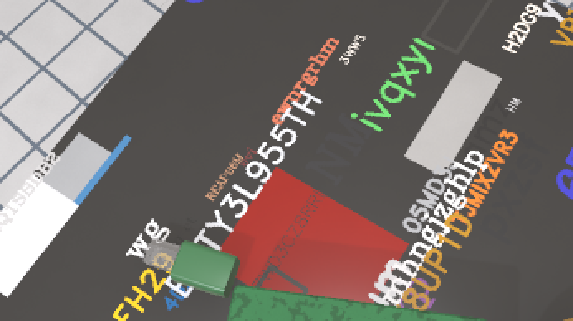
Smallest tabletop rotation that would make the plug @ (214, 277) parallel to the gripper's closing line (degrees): 17
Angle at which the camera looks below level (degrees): 67
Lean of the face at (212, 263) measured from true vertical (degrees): 89
